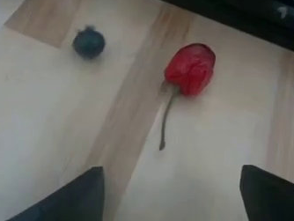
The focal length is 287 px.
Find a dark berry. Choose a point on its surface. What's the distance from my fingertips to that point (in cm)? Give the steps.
Where the fingertips would meet: pixel (173, 176), depth ~ 10.9 cm
Dark berry: pixel (90, 43), depth ~ 13.0 cm
Forward = object depth - fingertip depth = 13.0 - 10.9 = 2.1 cm
Right of the fingertips ~ -3.6 cm
Down from the fingertips ~ -5.7 cm
Distance = sqrt(forward**2 + right**2 + down**2) = sqrt(2.1**2 + (-3.6)**2 + (-5.7)**2) = 7.1 cm
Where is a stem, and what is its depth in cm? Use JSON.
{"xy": [169, 115], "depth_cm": 13.0}
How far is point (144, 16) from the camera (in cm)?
15.5
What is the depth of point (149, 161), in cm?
11.9
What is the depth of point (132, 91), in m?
0.13
